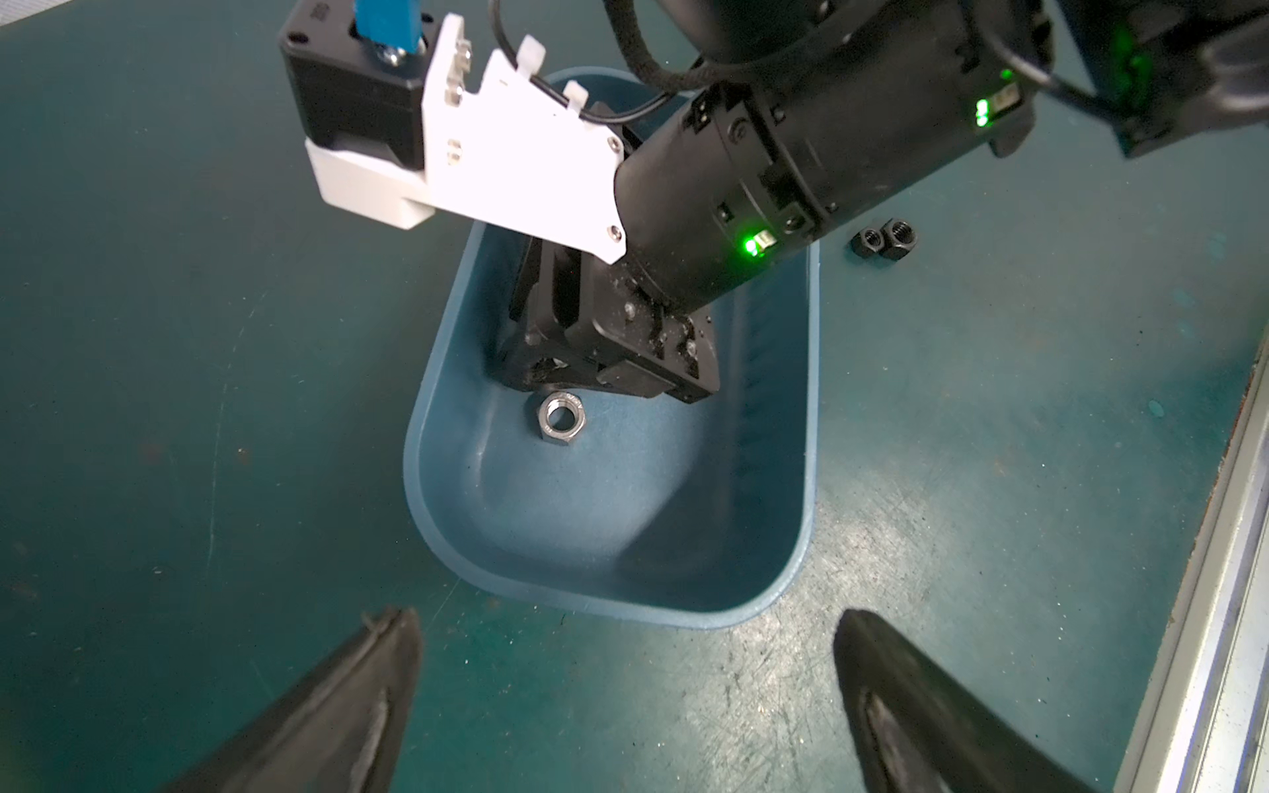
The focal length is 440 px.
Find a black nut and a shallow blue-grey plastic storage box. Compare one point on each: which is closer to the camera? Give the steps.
Black nut: at (901, 235), depth ≈ 31.1 cm
Shallow blue-grey plastic storage box: at (654, 521), depth ≈ 22.9 cm
Comparison: 22.9 < 31.1
Closer: shallow blue-grey plastic storage box
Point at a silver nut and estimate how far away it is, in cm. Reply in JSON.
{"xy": [562, 417], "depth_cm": 23.7}
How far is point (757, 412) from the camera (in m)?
0.236
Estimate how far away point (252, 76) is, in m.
0.266
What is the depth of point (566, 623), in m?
0.211
